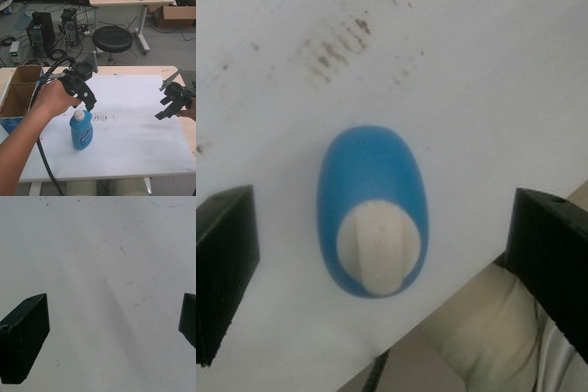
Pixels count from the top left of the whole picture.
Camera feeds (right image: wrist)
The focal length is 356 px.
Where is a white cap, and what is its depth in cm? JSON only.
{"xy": [378, 245], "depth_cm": 13.0}
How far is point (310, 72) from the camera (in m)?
0.310
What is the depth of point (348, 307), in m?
0.335
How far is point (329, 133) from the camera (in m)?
0.316
